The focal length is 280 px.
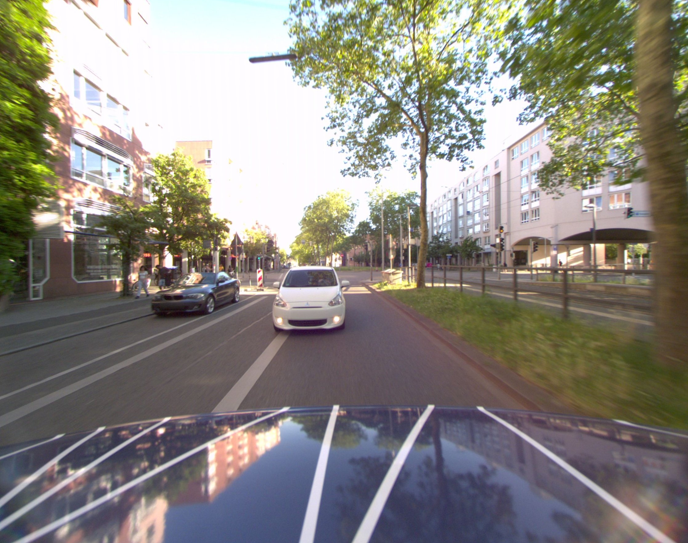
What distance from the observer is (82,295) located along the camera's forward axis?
45.8 ft

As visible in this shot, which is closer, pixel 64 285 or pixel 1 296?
pixel 1 296

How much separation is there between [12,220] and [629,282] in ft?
52.1

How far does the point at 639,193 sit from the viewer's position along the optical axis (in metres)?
3.77

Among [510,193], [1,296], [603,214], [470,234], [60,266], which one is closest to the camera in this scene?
[1,296]

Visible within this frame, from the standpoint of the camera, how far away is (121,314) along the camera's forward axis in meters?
9.46

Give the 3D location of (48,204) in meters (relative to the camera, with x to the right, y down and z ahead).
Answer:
(-12.12, -2.73, 11.11)

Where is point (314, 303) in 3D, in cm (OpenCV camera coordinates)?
(-64, 69, 605)

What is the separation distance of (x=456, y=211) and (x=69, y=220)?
2773 inches

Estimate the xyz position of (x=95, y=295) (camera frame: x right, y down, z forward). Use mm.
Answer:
(-13304, 1300, 14688)

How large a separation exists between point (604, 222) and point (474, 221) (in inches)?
1032

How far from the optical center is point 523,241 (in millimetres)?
46209

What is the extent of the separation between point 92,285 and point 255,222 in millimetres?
47794

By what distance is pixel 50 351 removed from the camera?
226 inches

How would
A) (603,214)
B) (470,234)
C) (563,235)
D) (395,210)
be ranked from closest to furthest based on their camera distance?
1. (603,214)
2. (563,235)
3. (395,210)
4. (470,234)

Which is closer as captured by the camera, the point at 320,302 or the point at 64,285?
the point at 320,302

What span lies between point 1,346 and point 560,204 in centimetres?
4797

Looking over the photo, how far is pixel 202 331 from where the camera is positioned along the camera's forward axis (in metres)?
7.16

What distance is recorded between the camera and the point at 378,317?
8405 millimetres

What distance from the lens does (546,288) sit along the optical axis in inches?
633

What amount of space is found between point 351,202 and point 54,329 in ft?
187

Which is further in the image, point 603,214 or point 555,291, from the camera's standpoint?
point 603,214

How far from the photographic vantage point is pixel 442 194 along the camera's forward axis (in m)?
77.8
